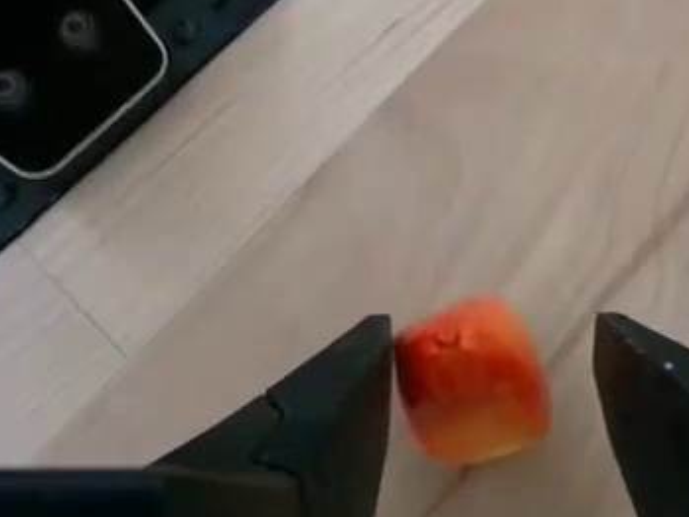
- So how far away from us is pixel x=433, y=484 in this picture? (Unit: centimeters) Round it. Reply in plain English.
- Approximately 12 centimeters.
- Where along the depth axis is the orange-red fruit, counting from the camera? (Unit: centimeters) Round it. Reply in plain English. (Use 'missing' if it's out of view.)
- Approximately 10 centimeters.
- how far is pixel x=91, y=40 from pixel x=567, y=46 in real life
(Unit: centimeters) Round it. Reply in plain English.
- They're about 11 centimeters apart.
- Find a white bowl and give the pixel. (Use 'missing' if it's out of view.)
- missing
